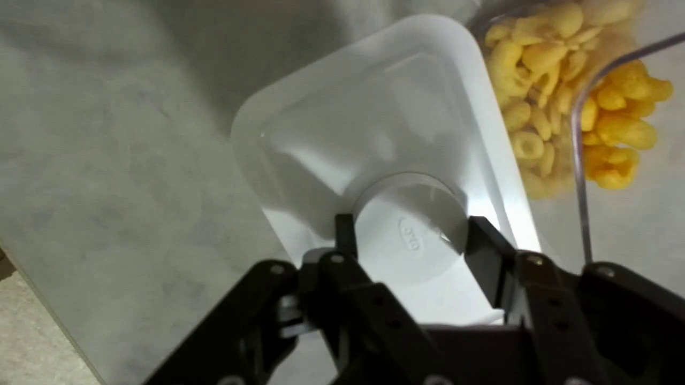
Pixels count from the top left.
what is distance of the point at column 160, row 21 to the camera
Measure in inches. The camera is 11.6 inches from the point at column 160, row 21.
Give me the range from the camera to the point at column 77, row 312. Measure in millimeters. Approximately 446 millimeters.
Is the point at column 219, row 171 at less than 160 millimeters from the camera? nope
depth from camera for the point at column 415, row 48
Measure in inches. Its depth is about 5.8 inches.
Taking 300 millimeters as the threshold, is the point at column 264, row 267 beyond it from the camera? nope
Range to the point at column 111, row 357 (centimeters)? Looks like 48.8 centimeters.
